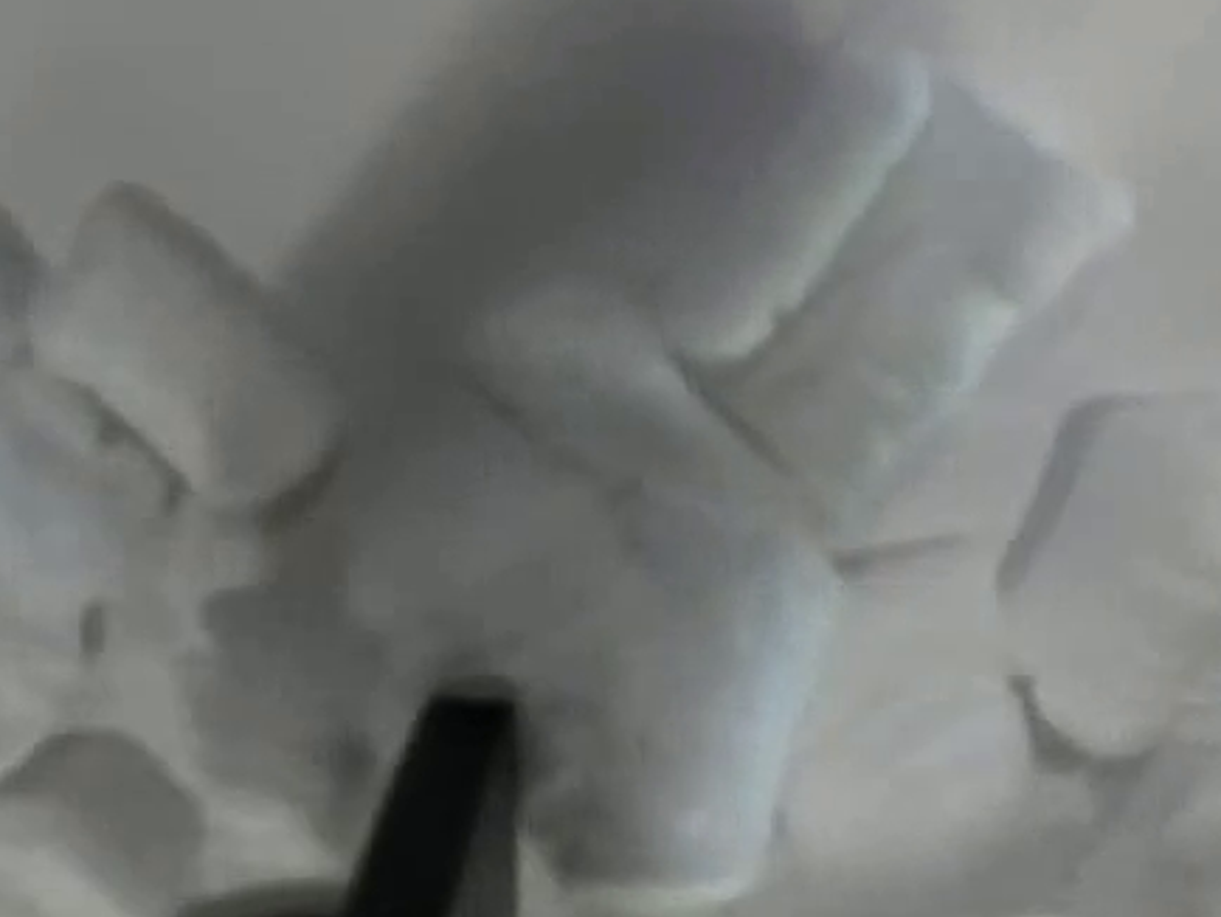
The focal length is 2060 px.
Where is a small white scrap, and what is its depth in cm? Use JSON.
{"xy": [1135, 566], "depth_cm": 16.4}
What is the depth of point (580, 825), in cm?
16.0
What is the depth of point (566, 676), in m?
0.158
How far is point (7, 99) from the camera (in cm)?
14.8
